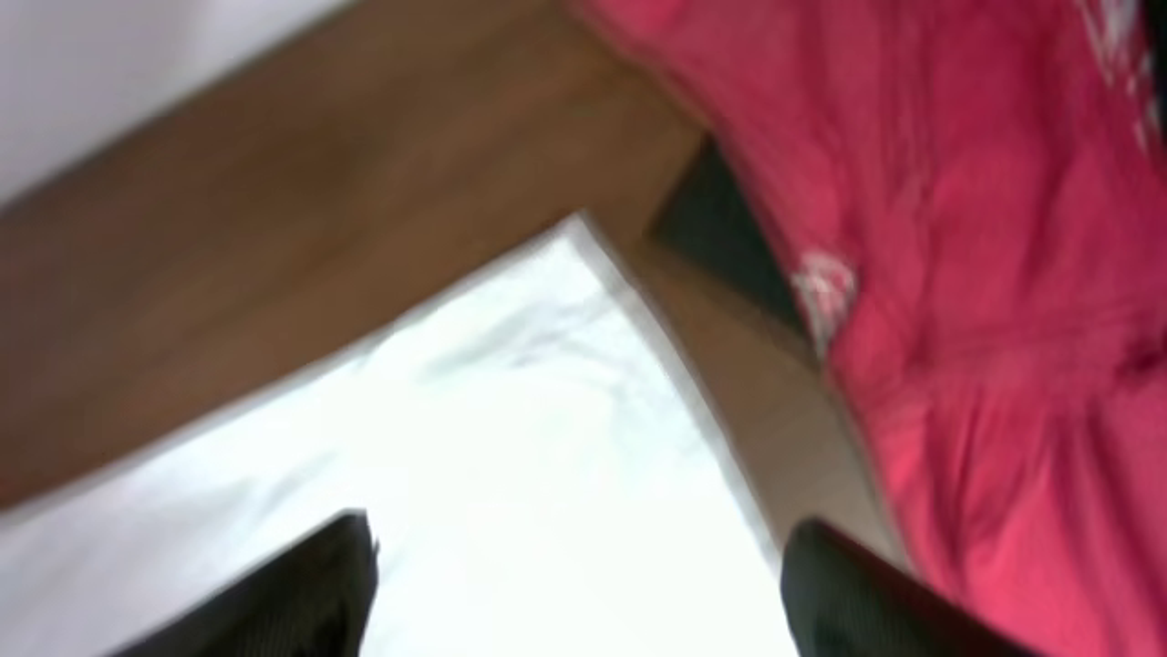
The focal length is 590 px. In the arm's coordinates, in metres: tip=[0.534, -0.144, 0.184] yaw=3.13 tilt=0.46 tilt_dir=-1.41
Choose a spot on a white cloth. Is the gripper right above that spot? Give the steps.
White cloth: pixel (507, 426)
Spot straight below the gripper: (612, 409)
Gap right in the image ~ -0.051 m
Gap up in the image ~ -0.009 m
Image right, in the arm's axes = (cos(yaw), sin(yaw)) = (cos(3.13), sin(3.13)) = (-1.000, 0.012)
Image up, in the arm's axes = (-sin(yaw), cos(yaw)) = (-0.012, -1.000)
Move = gap right * image right + gap up * image up = -0.051 * (-1.000, 0.012) + (-0.009) * (-0.012, -1.000) = (0.051, 0.008) m
Goal = tip + move = (0.534, -0.144) + (0.051, 0.008) = (0.585, -0.136) m
Distance to move = sqrt(0.051**2 + 0.008**2) = 0.052 m
Lined up (within 0.02 m)? 0.052 >= 0.02, so no
